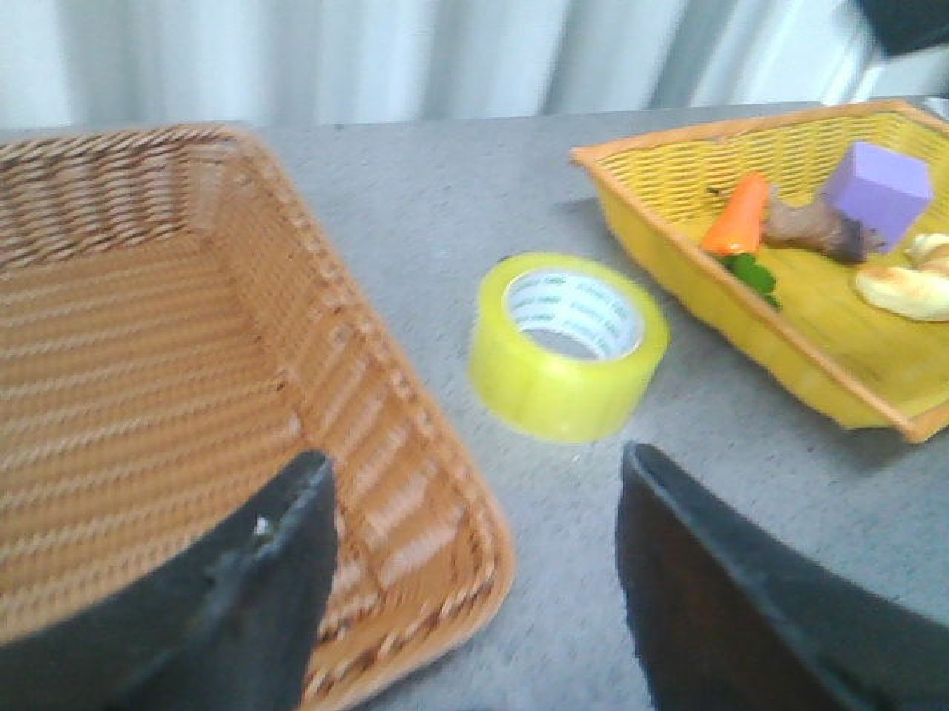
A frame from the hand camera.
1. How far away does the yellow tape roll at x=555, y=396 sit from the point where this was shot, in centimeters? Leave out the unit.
38.2
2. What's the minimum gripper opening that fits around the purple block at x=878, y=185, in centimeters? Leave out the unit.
7.3
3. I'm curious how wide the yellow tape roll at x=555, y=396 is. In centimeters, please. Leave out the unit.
9.9
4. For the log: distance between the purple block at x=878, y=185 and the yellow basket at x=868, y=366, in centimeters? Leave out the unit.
15.8
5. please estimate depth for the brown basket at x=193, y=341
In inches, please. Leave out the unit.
14.9
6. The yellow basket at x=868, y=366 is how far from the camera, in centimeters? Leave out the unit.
49.3
